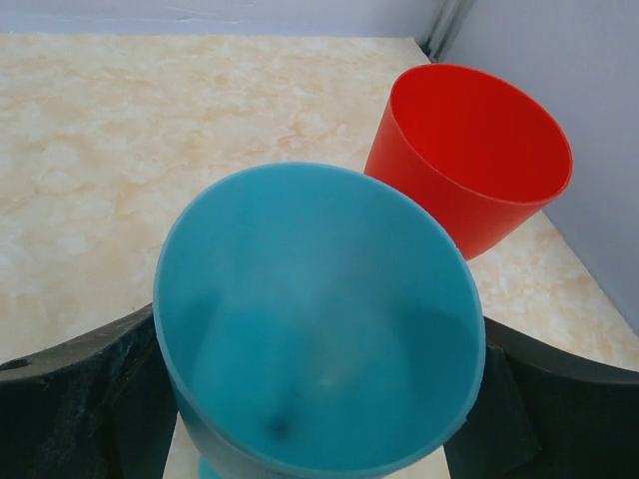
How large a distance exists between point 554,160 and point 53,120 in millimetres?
367

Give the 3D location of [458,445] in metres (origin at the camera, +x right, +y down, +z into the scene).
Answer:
(0.038, 0.056, 0.106)

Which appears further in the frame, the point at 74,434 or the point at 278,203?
the point at 278,203

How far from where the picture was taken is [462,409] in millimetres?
82

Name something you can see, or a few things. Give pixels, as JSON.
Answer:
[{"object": "blue wine glass", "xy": [319, 319]}]

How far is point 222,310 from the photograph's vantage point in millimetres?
126

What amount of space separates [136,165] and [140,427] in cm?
26.8

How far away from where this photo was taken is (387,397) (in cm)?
11.6

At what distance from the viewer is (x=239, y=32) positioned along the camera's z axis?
457 mm

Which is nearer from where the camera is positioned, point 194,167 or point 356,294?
point 356,294

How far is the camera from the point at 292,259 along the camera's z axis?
0.13 metres

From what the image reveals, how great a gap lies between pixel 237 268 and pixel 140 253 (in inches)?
7.24

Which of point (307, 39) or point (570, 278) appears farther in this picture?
point (307, 39)

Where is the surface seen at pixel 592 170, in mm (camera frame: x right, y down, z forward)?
(287, -76, 406)

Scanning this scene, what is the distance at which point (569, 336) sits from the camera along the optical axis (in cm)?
31.7

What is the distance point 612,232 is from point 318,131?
319mm

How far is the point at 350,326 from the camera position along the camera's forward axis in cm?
13.7

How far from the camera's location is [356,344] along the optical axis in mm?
135
